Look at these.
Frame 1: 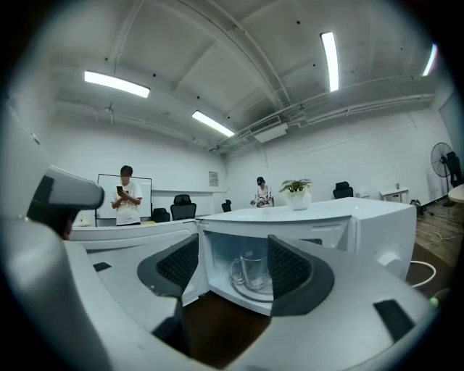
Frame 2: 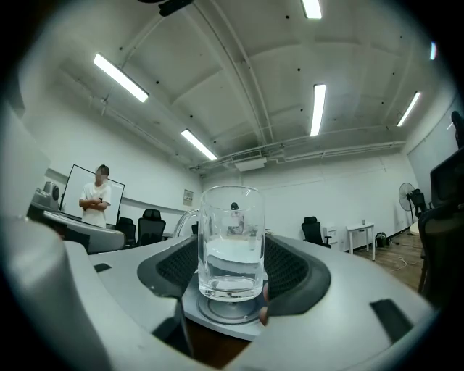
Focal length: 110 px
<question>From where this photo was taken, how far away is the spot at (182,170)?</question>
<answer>3.73 m</answer>
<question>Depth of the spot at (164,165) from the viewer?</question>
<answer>3.09 m</answer>
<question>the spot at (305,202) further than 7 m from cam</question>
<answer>no</answer>
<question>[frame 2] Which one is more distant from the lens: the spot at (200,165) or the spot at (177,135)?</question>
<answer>the spot at (200,165)</answer>
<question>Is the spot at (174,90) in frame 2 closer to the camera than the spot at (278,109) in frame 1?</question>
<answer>yes</answer>
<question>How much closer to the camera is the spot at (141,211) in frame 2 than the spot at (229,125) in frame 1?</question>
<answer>0.93 m</answer>
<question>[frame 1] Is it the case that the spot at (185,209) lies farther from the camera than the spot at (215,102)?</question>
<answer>no</answer>
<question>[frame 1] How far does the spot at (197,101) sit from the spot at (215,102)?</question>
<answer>0.45 m</answer>
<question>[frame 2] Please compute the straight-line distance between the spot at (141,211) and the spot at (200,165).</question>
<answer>2.28 m</answer>
